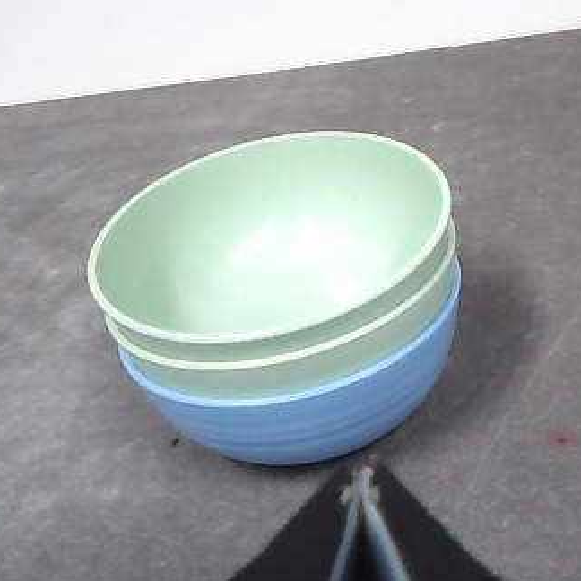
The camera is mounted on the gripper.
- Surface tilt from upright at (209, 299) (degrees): 37°
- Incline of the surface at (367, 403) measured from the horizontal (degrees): 75°
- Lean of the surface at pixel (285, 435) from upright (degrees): 16°
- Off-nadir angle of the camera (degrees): 60°
